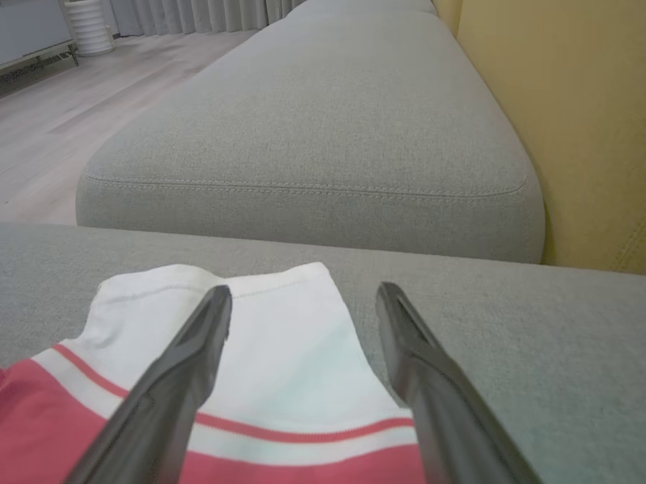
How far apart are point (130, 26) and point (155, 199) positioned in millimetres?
3637

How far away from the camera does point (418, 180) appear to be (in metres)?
0.361

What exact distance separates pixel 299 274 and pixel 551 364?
0.423ft

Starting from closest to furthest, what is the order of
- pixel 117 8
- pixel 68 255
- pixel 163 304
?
pixel 163 304
pixel 68 255
pixel 117 8

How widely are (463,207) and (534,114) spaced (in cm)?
22.0

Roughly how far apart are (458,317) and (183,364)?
14.8cm

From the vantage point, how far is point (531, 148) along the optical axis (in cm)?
47.2

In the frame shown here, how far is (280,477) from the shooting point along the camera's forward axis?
0.119 m

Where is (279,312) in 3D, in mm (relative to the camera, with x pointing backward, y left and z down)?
(-184, 23, 36)

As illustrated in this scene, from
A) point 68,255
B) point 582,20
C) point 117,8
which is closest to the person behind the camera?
point 68,255

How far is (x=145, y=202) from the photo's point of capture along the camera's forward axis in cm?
39.4

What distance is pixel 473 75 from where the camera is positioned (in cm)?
61.7

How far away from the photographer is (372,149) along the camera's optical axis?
0.384 meters

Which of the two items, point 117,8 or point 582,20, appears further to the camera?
point 117,8

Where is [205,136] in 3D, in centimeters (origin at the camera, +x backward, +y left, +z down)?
(-42.0, 13.6, -12.2)

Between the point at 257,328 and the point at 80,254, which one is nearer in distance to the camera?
the point at 257,328

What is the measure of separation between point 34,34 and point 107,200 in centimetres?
269.5

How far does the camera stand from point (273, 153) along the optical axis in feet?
1.283

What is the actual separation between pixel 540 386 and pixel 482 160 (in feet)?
0.899

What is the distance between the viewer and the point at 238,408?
140 mm

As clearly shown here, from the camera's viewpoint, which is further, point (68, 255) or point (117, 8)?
point (117, 8)

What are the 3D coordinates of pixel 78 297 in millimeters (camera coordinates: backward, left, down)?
(-193, 138, 31)

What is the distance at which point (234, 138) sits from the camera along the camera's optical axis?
16.27 inches
